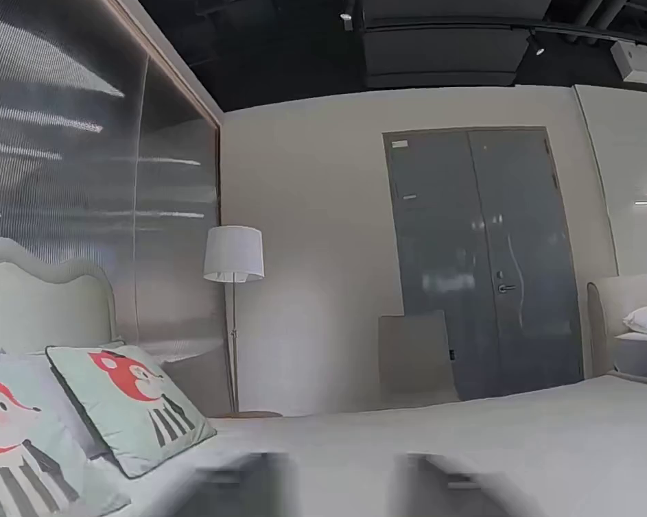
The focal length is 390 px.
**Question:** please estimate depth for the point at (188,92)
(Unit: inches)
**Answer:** 106.2 in.

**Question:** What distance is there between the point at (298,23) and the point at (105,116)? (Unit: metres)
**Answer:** 2.484 m.

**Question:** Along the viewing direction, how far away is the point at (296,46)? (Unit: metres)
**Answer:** 3.371 m.

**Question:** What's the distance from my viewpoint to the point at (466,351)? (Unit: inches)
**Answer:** 108.9 in.

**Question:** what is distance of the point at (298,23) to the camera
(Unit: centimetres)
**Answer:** 341.3 cm.

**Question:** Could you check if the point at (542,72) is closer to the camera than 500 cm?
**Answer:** Yes.

